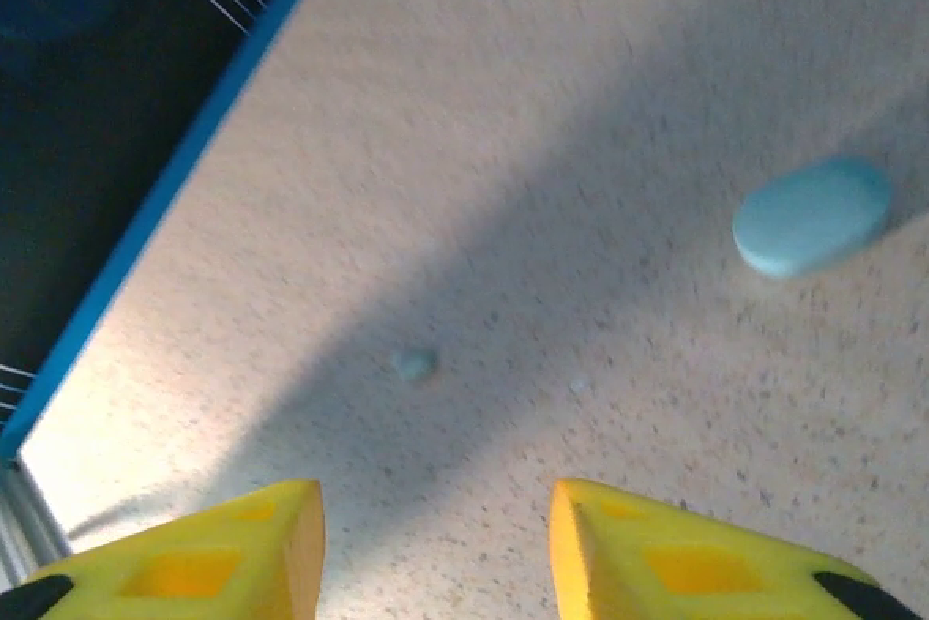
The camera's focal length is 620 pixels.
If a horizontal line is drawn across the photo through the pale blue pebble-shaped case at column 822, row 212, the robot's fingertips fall below it.
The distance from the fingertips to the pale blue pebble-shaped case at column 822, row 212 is 9.2 in.
